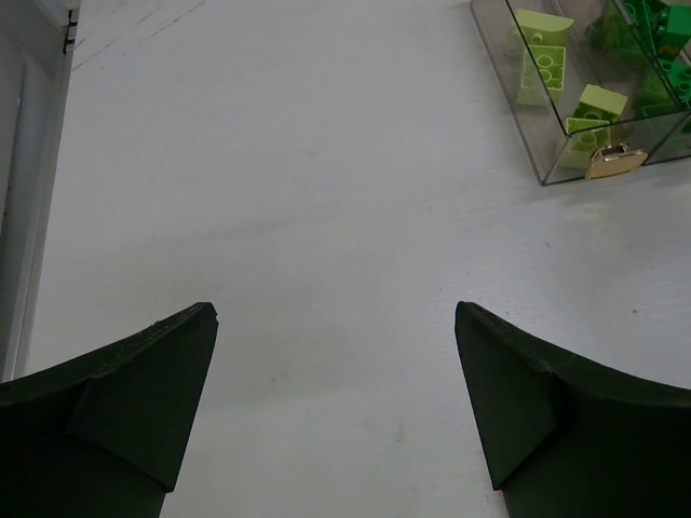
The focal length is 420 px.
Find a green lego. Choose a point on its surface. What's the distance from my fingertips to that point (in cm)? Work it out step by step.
Where the fingertips would meet: pixel (331, 311), depth ≈ 14.9 cm
Green lego: pixel (598, 103), depth ≈ 32.2 cm
Ahead = object depth − fingertip depth = 32.2 − 14.9 = 17.3 cm
Right of the fingertips ≈ 19.9 cm
Down from the fingertips ≈ -14.1 cm
Straight-line distance = √(ahead² + right² + down²) = √(17.3² + 19.9² + (-14.1)²) = 29.9 cm
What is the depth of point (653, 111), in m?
0.315
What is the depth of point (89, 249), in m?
0.364
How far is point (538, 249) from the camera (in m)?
0.318
